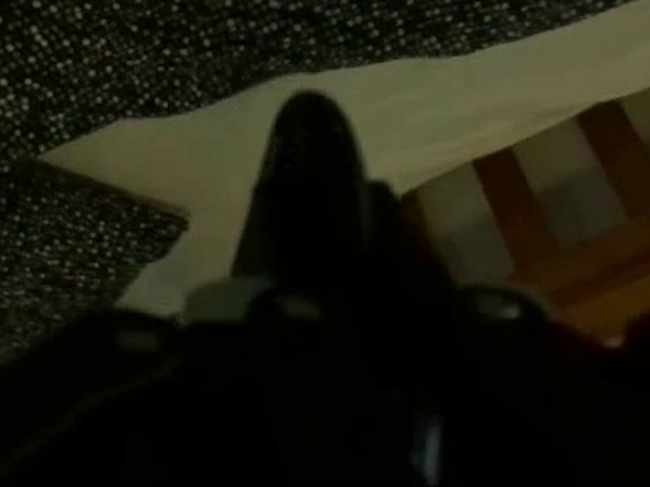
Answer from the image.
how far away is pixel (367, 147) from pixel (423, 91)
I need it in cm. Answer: 8.1 cm
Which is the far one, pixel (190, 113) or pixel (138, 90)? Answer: pixel (190, 113)
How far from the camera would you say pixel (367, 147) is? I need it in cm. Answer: 97.1 cm
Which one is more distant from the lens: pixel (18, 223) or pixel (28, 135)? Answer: pixel (18, 223)
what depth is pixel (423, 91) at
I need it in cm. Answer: 91.3 cm
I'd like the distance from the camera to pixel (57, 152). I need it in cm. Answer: 89.7 cm
